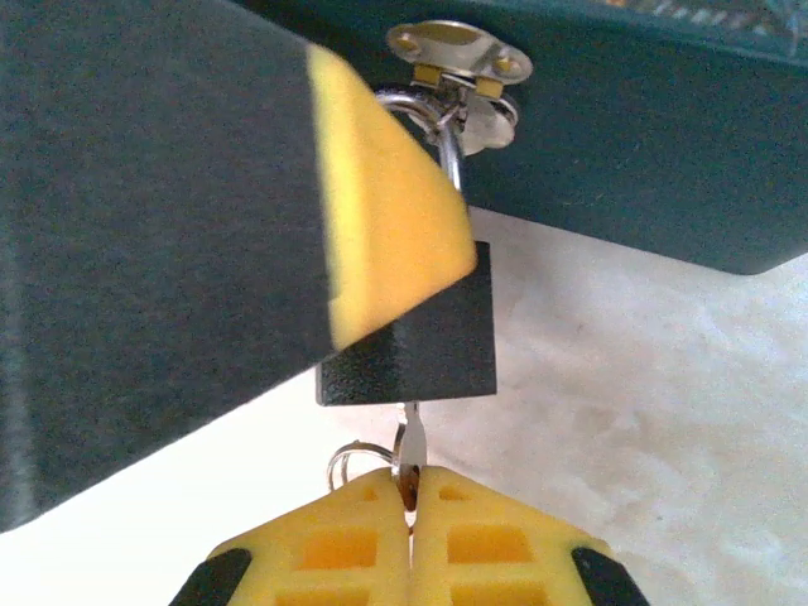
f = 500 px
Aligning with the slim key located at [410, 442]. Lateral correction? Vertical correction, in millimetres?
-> 1 millimetre right and 11 millimetres up
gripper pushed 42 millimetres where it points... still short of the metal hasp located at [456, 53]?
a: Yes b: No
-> b
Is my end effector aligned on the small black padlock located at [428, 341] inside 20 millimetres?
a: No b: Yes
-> a
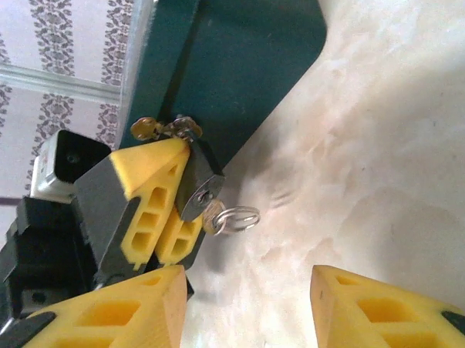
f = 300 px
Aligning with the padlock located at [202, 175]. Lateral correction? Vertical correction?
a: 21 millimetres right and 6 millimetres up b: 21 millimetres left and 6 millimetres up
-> b
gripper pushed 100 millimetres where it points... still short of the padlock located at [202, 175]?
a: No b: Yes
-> a
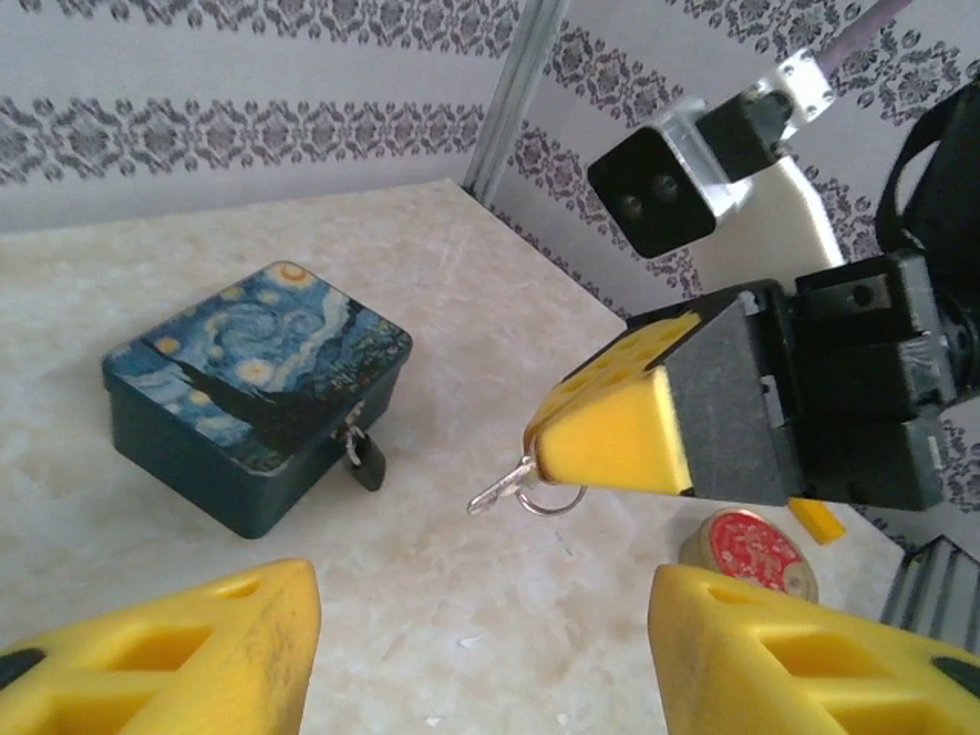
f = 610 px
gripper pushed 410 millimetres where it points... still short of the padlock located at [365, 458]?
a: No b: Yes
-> a
